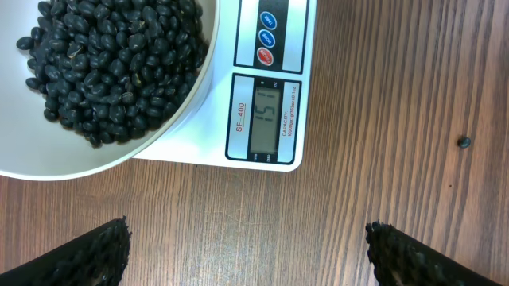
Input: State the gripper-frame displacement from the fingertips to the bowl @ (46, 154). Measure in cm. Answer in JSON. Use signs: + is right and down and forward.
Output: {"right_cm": -12.2, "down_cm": -0.1, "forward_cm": 6.0}
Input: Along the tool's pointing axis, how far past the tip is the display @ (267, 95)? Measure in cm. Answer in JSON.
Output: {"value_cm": 12.8}
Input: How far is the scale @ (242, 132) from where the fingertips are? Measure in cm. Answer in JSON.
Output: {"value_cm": 11.6}
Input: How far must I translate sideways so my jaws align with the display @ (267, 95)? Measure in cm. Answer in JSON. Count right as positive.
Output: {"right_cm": 1.0}
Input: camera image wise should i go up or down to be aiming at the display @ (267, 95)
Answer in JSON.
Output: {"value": "up"}
